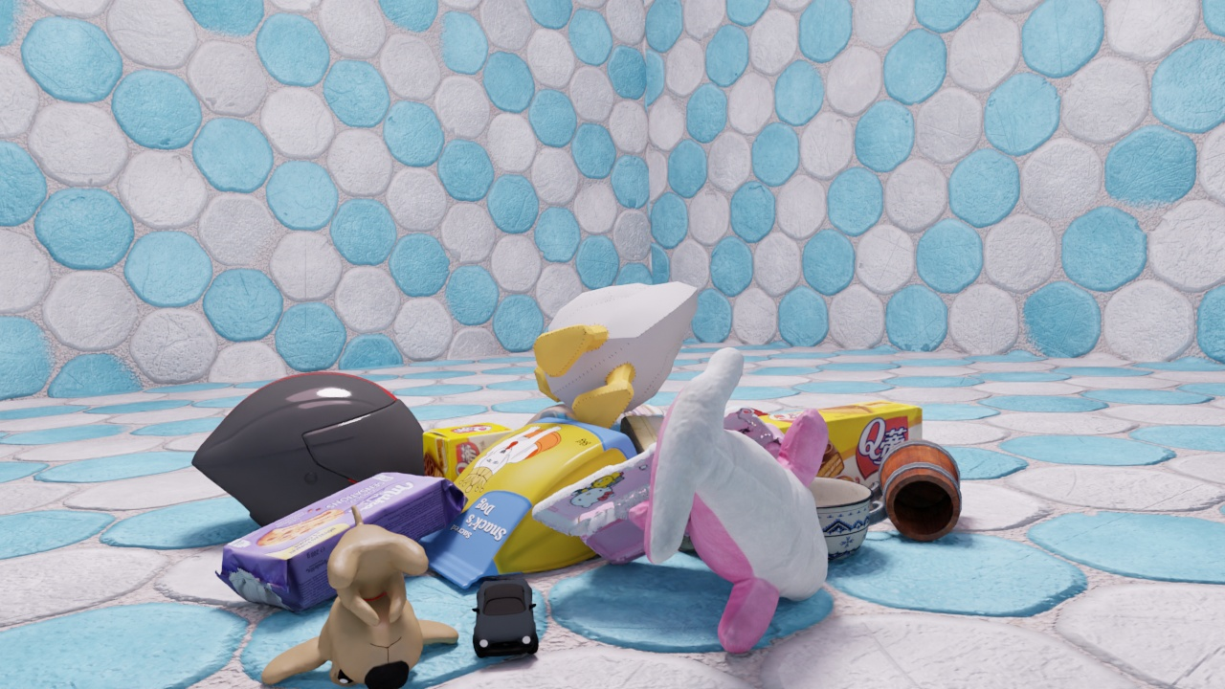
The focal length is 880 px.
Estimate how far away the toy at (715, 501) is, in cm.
64.0
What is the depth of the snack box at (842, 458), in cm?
95.9
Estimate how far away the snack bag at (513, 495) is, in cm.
84.7
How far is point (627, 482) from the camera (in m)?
0.708
